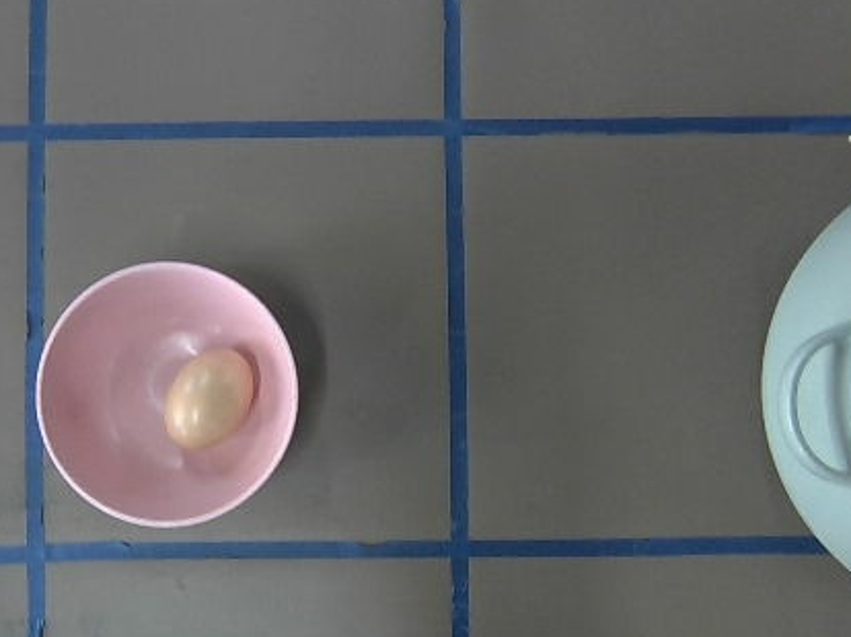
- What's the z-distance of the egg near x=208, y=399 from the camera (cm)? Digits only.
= 47.4
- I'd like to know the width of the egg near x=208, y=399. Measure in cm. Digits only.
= 4.3
